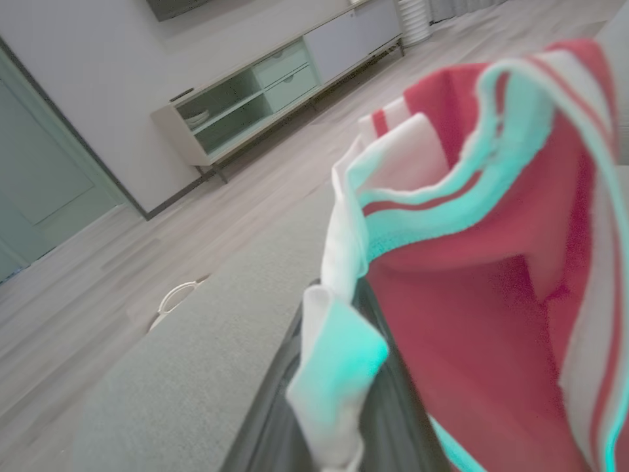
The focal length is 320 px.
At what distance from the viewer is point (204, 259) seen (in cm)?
135.7

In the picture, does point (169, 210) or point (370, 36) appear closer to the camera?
point (169, 210)

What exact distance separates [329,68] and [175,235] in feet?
5.18

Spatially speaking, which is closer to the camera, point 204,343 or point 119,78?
point 204,343

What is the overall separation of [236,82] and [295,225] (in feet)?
6.79

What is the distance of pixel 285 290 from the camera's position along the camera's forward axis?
29.2cm

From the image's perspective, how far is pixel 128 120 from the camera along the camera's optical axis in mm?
1924

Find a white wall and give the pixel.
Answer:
[99, 59]

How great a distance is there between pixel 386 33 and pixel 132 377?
3.07m

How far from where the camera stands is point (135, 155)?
77.61 inches

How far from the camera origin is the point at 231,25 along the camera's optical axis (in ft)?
7.13

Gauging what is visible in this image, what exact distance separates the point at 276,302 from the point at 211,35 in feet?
7.58

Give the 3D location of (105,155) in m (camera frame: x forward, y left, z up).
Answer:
(1.886, 1.159, 0.445)

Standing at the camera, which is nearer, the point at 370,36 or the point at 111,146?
the point at 111,146

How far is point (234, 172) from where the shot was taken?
2.19 metres

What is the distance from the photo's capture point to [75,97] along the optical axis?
1.75 meters

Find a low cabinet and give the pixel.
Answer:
(269,85)

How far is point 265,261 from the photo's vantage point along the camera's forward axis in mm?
358

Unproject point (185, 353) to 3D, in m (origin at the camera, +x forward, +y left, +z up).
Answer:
(0.294, 0.118, -0.108)
